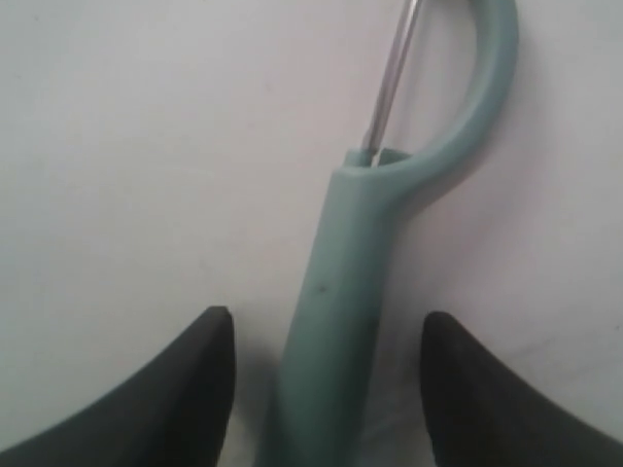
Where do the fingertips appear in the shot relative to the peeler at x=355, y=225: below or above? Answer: Below.
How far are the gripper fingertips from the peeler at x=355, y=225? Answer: Roughly 3.3cm.
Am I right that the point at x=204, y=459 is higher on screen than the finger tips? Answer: No.
